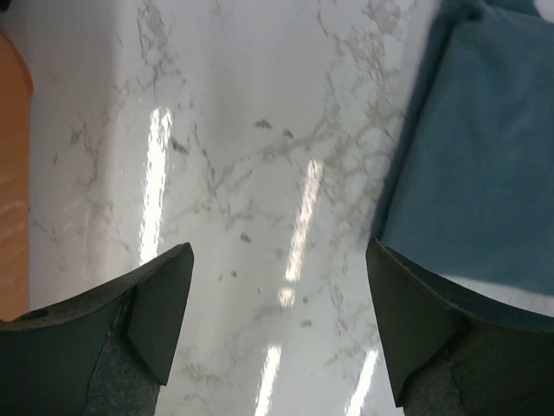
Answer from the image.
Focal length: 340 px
Camera distance of the spot at pixel <302, 144> (mm)? A rough figure will do.
Answer:
263 mm
Quick check: how far is the spot at pixel <302, 144> from the spot at pixel <222, 388> (mm)? A rough figure will do.
Answer:
240 mm
At what distance from the camera does the spot at pixel <254, 97> appear (mm)? A rough figure will do.
Answer:
246 mm
Q: distance between the spot at pixel <80, 122> and the spot at pixel <254, 97> (mm)? A rough figure will do.
Answer:
122 mm
Next: the spot at pixel <222, 388> or the spot at pixel <148, 123>, which is closer to the camera?
Answer:
the spot at pixel <148, 123>
